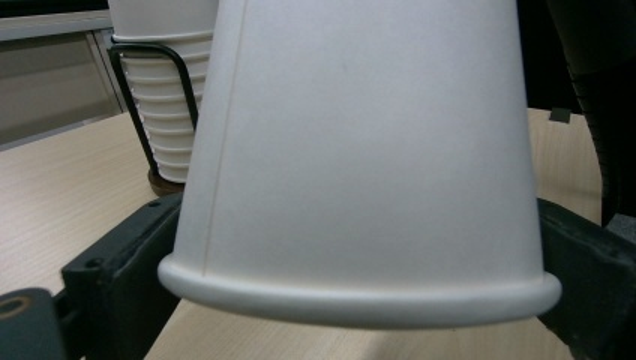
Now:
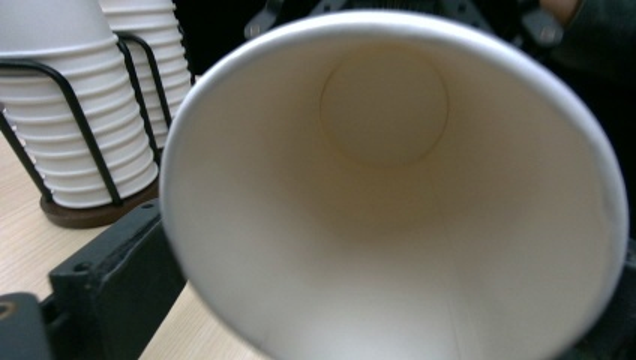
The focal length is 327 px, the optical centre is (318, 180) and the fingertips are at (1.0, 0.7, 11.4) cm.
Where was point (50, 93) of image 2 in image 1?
[169, 74]
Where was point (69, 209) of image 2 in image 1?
[170, 182]
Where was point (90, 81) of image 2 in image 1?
[202, 65]
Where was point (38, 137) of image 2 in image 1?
[154, 114]
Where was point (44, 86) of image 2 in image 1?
[165, 67]
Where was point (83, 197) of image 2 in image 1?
[183, 172]
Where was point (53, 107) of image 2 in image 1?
[170, 87]
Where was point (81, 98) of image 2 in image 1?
[193, 80]
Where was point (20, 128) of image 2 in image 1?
[141, 105]
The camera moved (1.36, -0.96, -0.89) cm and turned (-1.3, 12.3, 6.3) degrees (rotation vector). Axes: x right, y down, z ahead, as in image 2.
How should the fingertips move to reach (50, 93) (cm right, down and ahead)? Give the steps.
Same point in image 1: (169, 74)
Lens distortion: small
Without the rotation = (169, 74) rotated by (1.3, -12.3, -6.3) degrees = (58, 74)
Shift in y = 74 - 93 = -19 px
Pixels from centre = 74 - 180 = -106 px
Depth = (focal length * move down - pixels from centre * move ahead) / shift = (327 * (-0.96) - (-106) * (-0.89)) / (-19) = (-313.92 - 94.34) / (-19) = -408.26 / (-19) = 21.5 cm
Right of the camera ≈ -17.8 cm
Down from the camera ≈ -5.8 cm
From the fingertips = (right, down, depth) - fingertips = (-17.8, -5.8, 21.5) - (1.0, 0.7, 11.4) = (-18.8, -6.5, 10.1) cm
Between the fingers? no
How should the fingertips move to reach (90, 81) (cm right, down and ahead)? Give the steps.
Same point in image 1: (202, 65)
Lens distortion: small
Without the rotation = (202, 65) rotated by (1.3, -12.3, -6.3) degrees = (99, 62)
Shift in y = 62 - 81 = -19 px
Pixels from centre = 62 - 180 = -118 px
Depth = (focal length * move down - pixels from centre * move ahead) / shift = (327 * (-0.96) - (-118) * (-0.89)) / (-19) = (-313.92 - 105.02) / (-19) = -418.94 / (-19) = 22.0 cm
Right of the camera ≈ -15.5 cm
Down from the camera ≈ -6.8 cm
From the fingertips = (right, down, depth) - fingertips = (-15.5, -6.8, 22.0) - (1.0, 0.7, 11.4) = (-16.5, -7.5, 10.6) cm
Between the fingers? no
